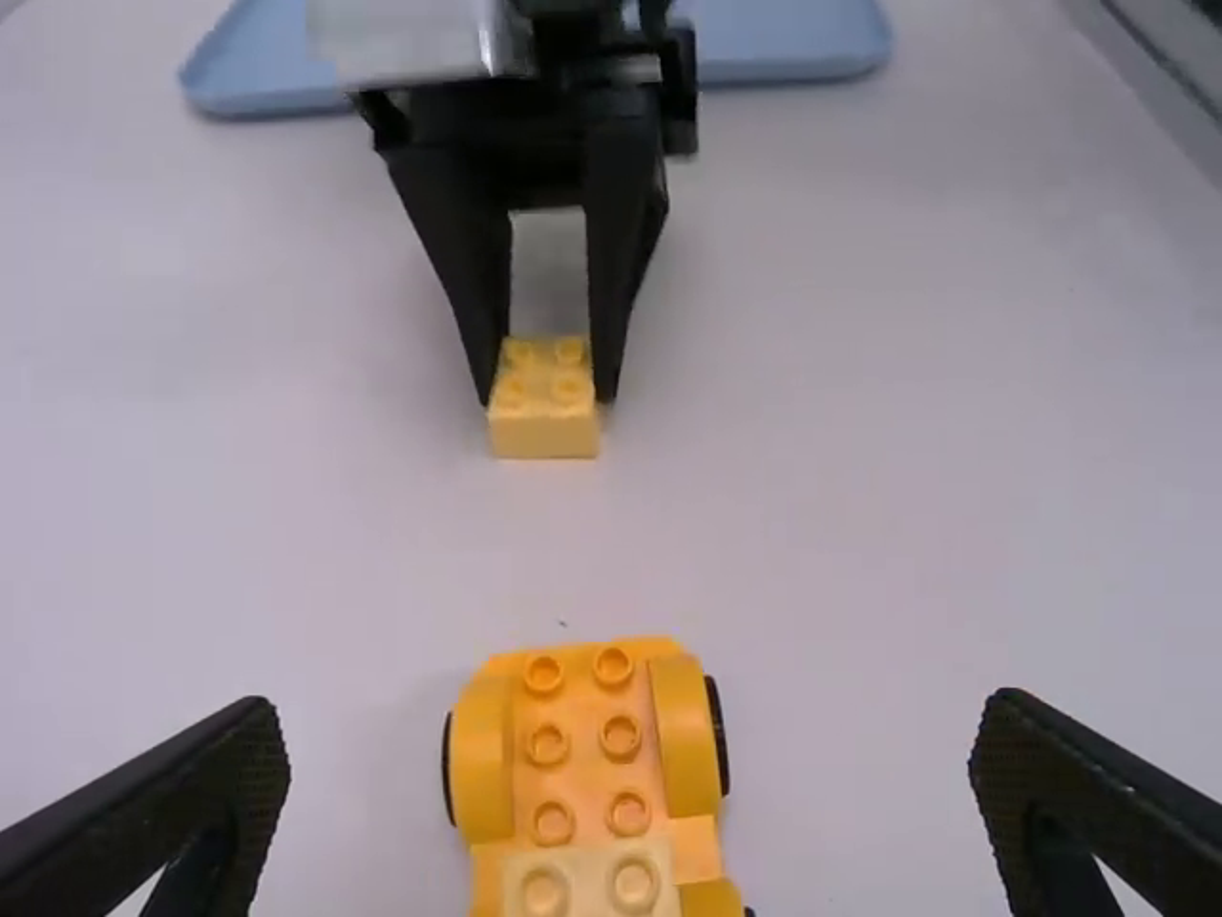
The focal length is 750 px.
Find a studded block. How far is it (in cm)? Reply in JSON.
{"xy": [543, 426], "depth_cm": 23.1}
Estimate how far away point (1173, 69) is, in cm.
35.7
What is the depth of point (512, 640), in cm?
20.1
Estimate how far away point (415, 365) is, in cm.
26.9
